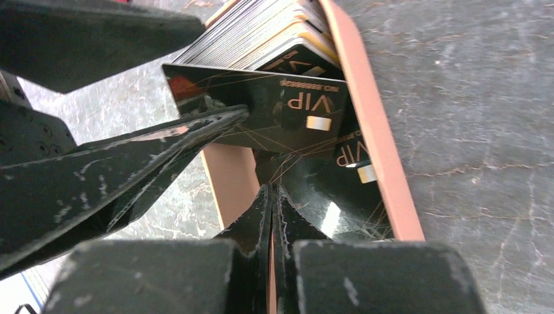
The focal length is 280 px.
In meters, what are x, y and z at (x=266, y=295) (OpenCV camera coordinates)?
(-0.002, 0.028, 0.057)

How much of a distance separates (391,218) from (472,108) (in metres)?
0.07

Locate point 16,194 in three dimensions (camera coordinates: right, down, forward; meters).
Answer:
(-0.058, 0.008, 0.063)

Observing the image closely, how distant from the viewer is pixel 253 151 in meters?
0.19

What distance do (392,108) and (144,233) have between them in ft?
0.93

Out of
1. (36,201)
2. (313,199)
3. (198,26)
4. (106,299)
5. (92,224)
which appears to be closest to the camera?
(106,299)

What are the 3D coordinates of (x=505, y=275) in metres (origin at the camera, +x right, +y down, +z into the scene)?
(0.104, 0.053, 0.126)

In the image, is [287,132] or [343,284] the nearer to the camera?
[343,284]

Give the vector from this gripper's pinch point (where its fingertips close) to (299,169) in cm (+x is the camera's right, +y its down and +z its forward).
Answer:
(1.6, -1.0, 2.2)

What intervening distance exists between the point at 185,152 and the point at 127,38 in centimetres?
5.3

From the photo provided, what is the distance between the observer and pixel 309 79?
11.8 centimetres

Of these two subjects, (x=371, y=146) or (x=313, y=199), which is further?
(x=313, y=199)

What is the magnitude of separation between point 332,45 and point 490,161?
87mm

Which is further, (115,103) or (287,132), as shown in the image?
(115,103)

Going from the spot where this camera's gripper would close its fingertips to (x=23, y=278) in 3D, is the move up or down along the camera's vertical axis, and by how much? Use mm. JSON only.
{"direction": "down", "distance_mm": 266}

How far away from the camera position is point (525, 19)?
11.3cm

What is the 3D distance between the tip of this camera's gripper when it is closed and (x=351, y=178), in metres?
0.04

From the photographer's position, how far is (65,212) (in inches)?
2.71

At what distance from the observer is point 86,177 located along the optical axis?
7.6 centimetres

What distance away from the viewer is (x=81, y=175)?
7.6 centimetres

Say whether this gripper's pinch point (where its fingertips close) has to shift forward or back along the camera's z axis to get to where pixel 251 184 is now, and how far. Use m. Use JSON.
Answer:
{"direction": "forward", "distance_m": 0.039}

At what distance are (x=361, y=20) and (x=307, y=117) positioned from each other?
0.07 m

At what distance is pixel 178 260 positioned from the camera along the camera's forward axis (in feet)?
0.11

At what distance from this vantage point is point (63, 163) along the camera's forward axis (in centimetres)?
7.3

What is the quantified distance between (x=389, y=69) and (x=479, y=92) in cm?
4.2

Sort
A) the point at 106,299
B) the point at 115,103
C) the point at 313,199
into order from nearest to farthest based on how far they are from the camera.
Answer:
the point at 106,299, the point at 313,199, the point at 115,103

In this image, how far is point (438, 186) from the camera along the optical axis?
13.8cm
